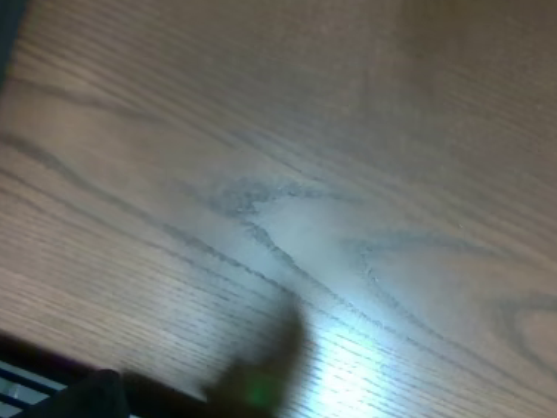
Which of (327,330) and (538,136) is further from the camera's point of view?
(327,330)

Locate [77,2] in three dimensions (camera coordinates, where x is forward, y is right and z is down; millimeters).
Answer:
(338, -128, -134)

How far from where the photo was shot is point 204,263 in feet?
1.161

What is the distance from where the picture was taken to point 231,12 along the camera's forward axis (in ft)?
1.049

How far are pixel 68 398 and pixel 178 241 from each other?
271 millimetres

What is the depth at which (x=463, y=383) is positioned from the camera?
1.087 feet

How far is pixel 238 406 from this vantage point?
0.369m

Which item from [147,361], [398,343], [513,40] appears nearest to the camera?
[513,40]

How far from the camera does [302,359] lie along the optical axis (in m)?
0.352

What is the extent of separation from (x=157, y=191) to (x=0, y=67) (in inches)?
5.08

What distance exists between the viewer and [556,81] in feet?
0.937

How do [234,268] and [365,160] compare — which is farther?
[234,268]

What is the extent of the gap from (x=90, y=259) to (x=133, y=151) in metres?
0.087

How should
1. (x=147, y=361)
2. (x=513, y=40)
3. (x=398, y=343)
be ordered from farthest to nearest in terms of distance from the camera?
(x=147, y=361), (x=398, y=343), (x=513, y=40)

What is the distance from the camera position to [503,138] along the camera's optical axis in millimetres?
298

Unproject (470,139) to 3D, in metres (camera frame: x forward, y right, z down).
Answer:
(0.302, 0.126, -0.046)

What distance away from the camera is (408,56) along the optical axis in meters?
0.302

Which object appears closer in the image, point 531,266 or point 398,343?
point 531,266

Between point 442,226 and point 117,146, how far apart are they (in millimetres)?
230

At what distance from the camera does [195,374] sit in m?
0.371

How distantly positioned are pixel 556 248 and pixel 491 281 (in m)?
0.049

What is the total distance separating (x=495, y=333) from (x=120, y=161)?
0.290m

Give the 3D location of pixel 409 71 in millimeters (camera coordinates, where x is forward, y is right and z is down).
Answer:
(303, 84, -88)
